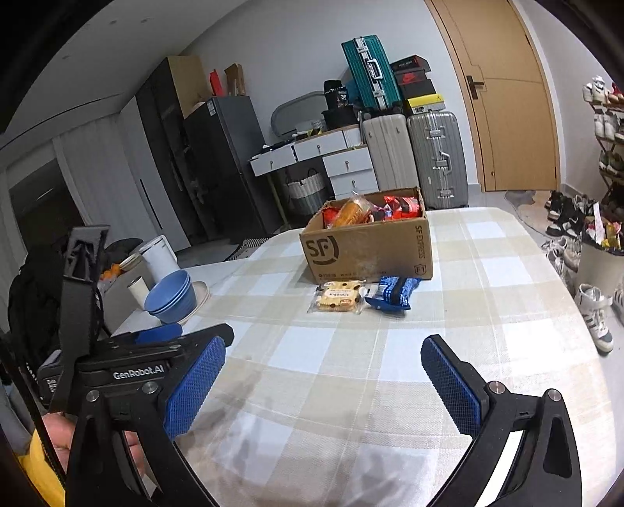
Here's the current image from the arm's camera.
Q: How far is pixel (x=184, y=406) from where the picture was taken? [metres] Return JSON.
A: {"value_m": 0.064}
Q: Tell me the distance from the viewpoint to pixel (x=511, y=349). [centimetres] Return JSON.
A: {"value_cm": 20.0}
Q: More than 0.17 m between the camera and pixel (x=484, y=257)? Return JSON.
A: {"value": true}
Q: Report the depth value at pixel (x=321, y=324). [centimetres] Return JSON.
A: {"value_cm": 34.6}
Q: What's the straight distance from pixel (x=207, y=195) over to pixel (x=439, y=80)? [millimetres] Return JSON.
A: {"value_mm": 2513}
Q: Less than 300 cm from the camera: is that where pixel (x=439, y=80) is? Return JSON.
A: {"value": true}
